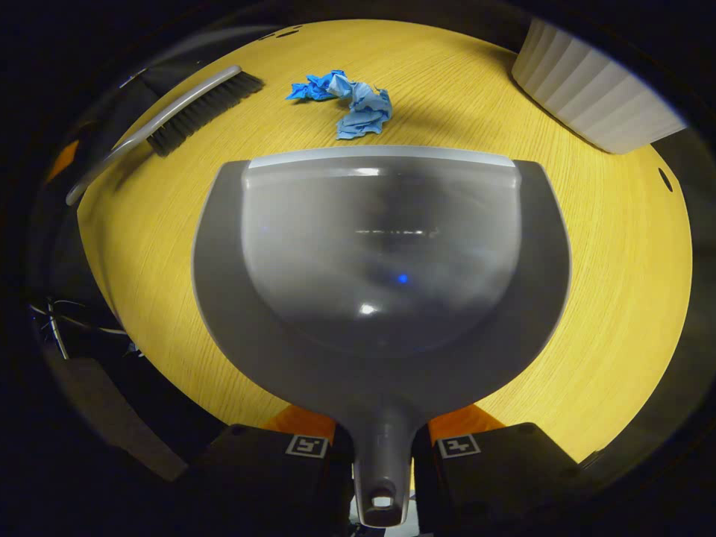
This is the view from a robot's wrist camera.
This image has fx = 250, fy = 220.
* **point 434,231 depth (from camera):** 150 mm
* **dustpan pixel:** 381,253
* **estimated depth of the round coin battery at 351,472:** not in the image
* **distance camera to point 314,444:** 60 mm
